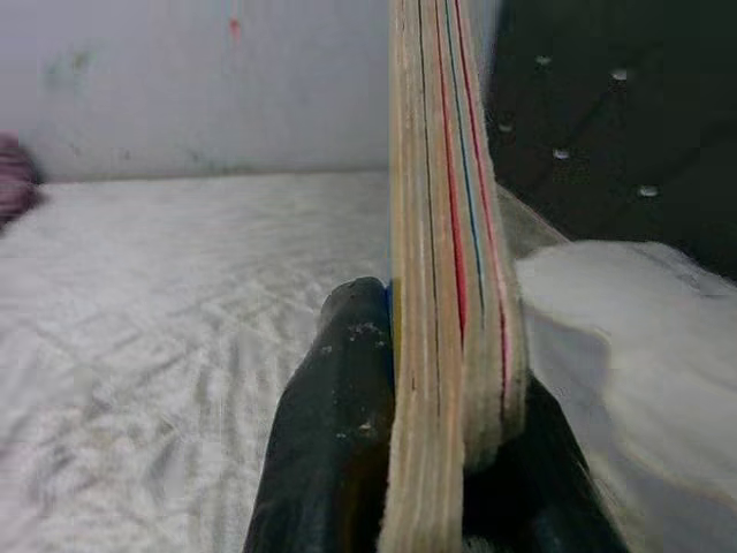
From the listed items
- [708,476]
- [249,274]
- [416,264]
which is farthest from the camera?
[249,274]

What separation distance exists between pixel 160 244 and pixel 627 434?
0.869m

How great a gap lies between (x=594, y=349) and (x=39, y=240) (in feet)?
3.413

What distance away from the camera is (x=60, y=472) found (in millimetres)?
515

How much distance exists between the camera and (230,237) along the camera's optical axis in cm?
98.4

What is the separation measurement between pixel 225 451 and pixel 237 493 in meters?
0.061

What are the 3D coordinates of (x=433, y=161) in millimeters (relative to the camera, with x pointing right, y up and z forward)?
(10, 18, 76)

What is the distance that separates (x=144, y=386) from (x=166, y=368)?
0.039m

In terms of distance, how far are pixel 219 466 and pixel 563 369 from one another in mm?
414

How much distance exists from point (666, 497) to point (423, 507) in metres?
0.472

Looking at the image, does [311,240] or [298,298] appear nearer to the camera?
[298,298]

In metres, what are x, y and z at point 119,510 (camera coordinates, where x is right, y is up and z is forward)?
(-0.259, -0.241, 0.479)

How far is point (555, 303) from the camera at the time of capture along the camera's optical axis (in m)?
0.608

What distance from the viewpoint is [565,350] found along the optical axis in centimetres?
55.8

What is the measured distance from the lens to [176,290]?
2.676ft

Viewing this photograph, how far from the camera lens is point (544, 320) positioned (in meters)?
0.600

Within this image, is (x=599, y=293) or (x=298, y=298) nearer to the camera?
(x=599, y=293)

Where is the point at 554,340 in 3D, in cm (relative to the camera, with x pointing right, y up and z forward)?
(22.5, -8.0, 57.8)

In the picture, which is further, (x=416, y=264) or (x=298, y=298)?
(x=298, y=298)

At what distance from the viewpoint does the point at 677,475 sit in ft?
1.359

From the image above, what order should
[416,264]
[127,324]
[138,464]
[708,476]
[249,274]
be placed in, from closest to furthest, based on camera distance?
[416,264], [708,476], [138,464], [127,324], [249,274]

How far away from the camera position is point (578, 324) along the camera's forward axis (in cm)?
56.4

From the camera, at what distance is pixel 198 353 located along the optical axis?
681mm
